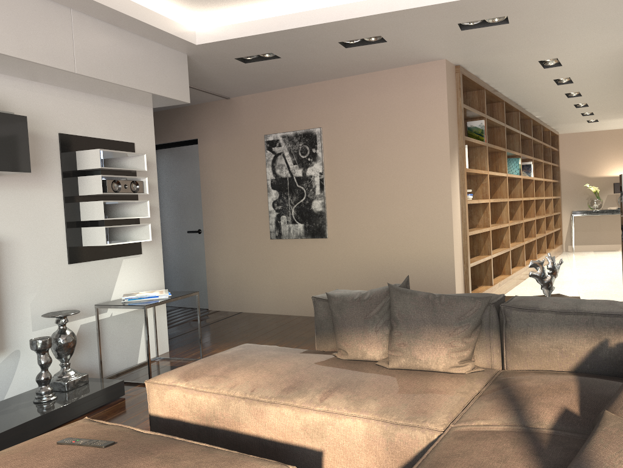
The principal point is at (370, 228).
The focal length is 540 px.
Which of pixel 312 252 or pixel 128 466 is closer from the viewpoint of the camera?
pixel 128 466

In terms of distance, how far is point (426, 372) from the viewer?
2.38m

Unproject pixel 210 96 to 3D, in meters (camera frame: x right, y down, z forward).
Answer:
(-1.81, -1.50, 6.07)

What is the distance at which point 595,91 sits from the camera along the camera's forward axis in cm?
687

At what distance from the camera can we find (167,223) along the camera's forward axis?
6.89 meters

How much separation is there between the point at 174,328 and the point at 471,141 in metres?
3.65

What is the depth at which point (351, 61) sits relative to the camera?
4.89 m

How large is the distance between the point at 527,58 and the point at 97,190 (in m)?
3.90

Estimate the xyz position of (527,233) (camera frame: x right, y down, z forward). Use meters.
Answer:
(2.54, 0.08, 8.64)

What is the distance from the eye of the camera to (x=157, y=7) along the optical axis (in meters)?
3.90

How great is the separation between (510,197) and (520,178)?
12.3 inches

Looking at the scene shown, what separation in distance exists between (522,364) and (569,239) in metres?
9.67

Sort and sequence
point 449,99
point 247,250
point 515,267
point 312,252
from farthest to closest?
point 515,267
point 247,250
point 312,252
point 449,99

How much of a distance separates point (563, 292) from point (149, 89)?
5.07m

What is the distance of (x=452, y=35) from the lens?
4.28 meters

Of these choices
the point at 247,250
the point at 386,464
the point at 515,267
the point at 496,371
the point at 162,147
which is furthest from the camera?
the point at 515,267

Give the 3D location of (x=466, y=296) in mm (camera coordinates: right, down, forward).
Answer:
(450, 318, 2514)

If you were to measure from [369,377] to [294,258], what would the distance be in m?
3.69

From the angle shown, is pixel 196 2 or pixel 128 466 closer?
pixel 128 466

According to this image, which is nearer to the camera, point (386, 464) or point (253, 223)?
point (386, 464)

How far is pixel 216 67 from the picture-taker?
4.89 metres

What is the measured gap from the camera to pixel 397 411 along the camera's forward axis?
201 cm

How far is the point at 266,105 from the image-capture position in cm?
597
